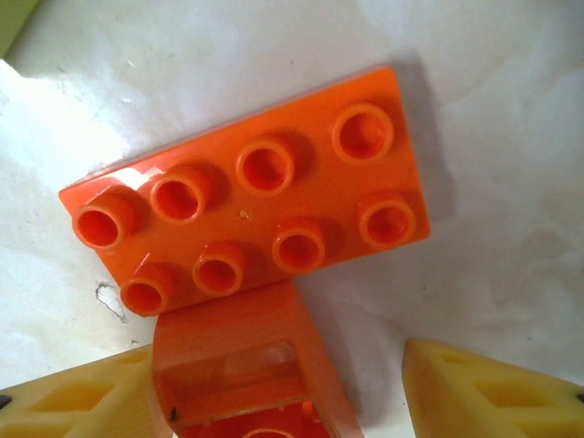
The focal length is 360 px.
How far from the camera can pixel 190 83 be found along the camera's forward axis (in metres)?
0.07

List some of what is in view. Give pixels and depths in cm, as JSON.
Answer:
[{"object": "small hollow orange brick", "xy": [247, 366], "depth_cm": 6.9}, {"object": "flat orange eight-stud plate", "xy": [247, 220], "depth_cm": 6.6}]

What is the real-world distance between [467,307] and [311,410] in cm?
4.4

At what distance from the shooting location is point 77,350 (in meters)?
0.10

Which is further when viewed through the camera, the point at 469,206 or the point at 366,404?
the point at 366,404

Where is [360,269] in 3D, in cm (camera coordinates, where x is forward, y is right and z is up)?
(8.1, 1.6, -1.1)

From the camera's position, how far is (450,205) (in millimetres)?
74

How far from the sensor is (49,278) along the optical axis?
0.09 metres

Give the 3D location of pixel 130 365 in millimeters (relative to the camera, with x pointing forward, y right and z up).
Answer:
(75, -34, -30)

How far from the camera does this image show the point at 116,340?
9.4cm

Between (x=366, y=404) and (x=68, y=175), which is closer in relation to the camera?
(x=68, y=175)

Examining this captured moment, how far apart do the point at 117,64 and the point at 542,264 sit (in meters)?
0.10

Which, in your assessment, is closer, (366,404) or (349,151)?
(349,151)

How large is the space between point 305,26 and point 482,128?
3.8 centimetres

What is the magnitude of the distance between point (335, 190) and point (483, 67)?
3.4cm

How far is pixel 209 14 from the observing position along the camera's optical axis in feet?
0.20

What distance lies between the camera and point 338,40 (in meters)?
0.06

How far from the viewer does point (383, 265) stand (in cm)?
8.1
